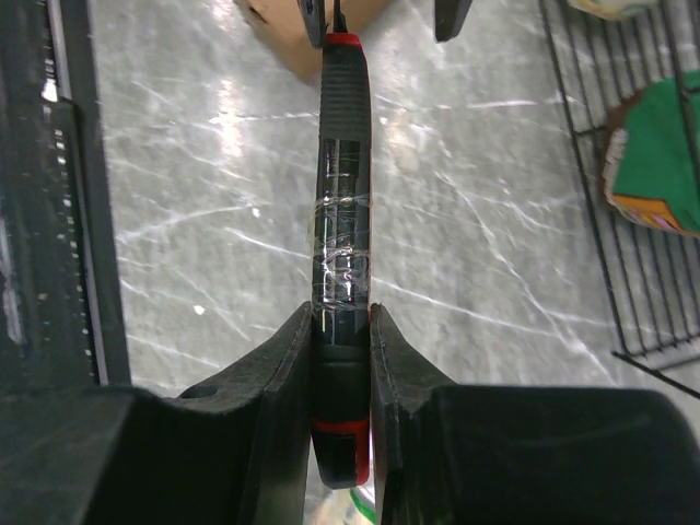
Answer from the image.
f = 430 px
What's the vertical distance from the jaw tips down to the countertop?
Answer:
25.1 cm.
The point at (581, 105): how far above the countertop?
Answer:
0.0 cm.
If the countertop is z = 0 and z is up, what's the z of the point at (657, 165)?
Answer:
9.0 cm.
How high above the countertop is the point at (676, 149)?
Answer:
10.7 cm.
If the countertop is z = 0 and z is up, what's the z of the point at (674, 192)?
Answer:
10.2 cm.
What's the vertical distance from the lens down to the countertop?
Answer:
39.8 cm.
